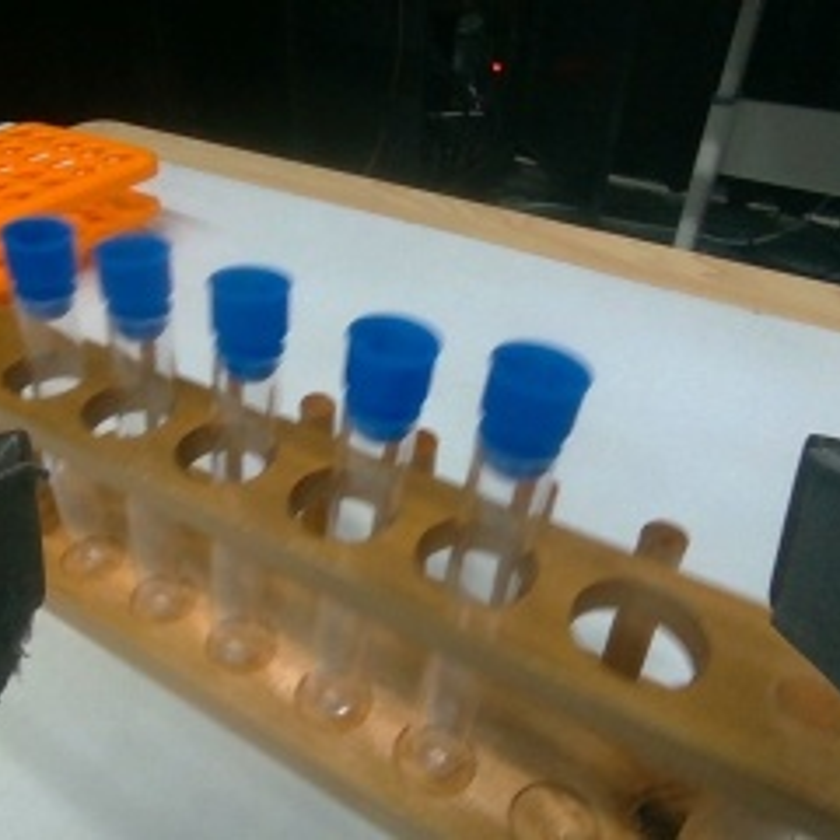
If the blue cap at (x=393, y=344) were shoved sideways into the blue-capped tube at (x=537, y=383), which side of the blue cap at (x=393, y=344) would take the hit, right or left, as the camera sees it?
Right.
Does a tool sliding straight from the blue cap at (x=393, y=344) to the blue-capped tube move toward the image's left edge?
No.
